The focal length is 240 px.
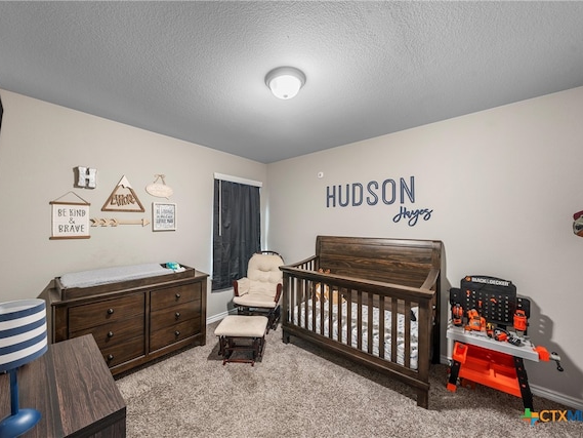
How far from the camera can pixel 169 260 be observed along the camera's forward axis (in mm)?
2852

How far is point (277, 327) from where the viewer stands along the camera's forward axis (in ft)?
10.1

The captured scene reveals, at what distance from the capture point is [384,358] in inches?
78.6

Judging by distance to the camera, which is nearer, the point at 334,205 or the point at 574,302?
the point at 574,302

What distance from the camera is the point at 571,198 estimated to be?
1909 mm

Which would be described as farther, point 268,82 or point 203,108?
point 203,108

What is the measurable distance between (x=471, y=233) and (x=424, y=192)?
563mm

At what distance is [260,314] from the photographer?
321 cm

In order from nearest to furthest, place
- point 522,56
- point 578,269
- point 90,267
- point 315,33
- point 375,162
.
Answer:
point 315,33 → point 522,56 → point 578,269 → point 90,267 → point 375,162

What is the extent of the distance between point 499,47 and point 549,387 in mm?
2513

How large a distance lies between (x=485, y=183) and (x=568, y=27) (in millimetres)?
1187

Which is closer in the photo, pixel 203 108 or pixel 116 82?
pixel 116 82

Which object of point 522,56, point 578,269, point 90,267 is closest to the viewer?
point 522,56

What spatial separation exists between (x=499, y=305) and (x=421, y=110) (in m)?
1.74

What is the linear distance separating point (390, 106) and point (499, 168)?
109cm

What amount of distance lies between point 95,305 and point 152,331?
0.56 meters

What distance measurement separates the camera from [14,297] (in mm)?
1822

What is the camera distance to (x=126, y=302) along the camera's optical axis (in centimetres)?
201

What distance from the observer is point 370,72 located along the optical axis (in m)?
1.63

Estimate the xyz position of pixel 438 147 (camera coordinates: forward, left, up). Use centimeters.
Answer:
(247, -146, 72)

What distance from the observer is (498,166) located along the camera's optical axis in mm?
2172

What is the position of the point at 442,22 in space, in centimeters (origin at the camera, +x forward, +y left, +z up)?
(124, -76, 99)

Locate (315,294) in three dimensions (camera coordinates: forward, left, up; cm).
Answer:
(242, -23, -77)
